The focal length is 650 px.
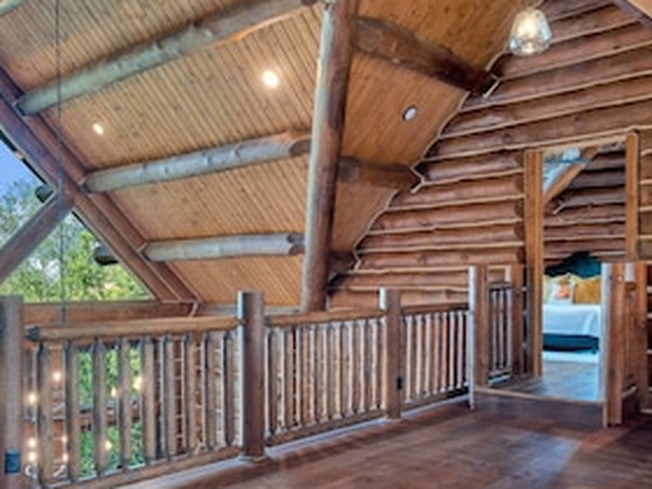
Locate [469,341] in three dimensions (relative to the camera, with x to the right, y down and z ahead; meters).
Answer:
(1.27, 0.89, 5.91)

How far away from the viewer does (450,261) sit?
750 cm

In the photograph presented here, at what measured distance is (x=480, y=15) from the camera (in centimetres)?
661

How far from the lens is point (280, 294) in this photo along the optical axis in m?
9.14

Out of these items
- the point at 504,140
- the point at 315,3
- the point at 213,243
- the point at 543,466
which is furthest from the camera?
the point at 213,243

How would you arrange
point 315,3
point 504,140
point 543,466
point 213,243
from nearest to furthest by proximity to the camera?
point 543,466, point 315,3, point 504,140, point 213,243

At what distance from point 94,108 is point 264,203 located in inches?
94.0

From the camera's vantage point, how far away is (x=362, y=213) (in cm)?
784

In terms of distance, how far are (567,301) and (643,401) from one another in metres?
6.06

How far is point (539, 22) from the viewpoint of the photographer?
4919mm

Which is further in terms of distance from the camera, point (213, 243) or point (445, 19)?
point (213, 243)

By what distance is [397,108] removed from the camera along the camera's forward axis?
22.3ft

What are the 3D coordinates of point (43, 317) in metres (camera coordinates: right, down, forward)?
(-3.88, 1.02, 8.55)

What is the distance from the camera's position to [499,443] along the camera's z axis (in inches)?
174

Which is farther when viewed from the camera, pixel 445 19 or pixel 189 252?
pixel 189 252

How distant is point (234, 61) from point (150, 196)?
109 inches

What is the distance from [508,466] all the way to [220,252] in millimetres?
5559

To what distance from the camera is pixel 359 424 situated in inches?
190

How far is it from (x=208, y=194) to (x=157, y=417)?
486 centimetres

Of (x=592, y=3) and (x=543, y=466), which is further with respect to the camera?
(x=592, y=3)

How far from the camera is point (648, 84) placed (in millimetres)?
6123

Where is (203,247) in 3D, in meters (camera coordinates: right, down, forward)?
(-1.70, 0.08, 8.83)

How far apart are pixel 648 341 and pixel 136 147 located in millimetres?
6092
